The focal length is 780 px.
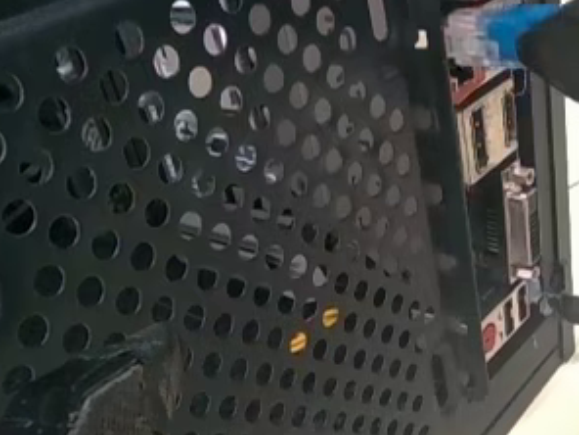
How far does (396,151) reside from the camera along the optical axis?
0.17 metres

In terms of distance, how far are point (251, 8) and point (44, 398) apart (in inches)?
3.18

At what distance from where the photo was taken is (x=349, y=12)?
0.15 m

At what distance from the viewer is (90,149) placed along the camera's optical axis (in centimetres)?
11.8

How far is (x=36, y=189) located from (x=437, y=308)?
0.376 feet

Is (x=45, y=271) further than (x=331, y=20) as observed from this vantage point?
No

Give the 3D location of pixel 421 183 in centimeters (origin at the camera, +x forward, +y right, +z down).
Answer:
(18.3, 3.2, -0.8)

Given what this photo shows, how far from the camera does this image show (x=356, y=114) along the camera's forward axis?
161mm

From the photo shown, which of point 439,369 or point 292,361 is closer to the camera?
point 292,361

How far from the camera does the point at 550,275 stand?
0.24 meters

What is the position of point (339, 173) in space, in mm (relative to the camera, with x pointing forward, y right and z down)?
(161, 11, -9)

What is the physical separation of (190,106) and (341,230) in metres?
0.05

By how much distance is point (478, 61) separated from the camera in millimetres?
178

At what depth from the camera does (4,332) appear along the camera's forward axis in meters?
0.11

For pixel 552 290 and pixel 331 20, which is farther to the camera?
pixel 552 290

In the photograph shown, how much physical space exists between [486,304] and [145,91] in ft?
0.44

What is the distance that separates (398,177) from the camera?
0.17m
